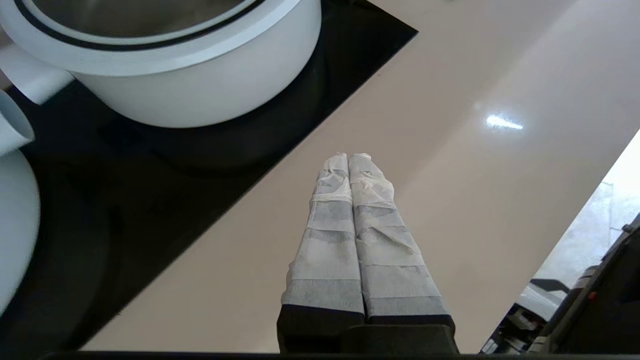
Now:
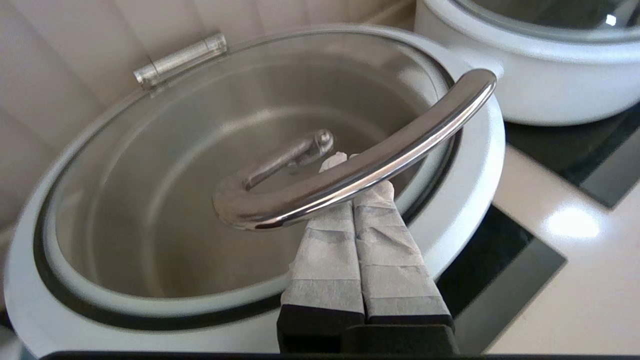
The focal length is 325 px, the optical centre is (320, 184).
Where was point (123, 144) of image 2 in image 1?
out of view
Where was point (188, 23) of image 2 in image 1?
out of view
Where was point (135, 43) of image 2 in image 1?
out of view
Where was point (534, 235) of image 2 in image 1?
[402, 21]
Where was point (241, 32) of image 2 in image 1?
out of view
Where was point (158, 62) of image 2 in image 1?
out of view
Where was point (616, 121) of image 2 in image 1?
out of view
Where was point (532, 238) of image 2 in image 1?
[400, 23]
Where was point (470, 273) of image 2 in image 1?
[351, 49]
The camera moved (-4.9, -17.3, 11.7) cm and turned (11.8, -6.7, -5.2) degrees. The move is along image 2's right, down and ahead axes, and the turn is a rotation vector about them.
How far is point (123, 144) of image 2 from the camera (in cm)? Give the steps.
Same point in image 1: out of view, so can't triangulate
Estimated depth ~ 31.8 cm
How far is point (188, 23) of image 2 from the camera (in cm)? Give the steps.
Same point in image 1: out of view, so can't triangulate
Estimated depth ~ 39.8 cm
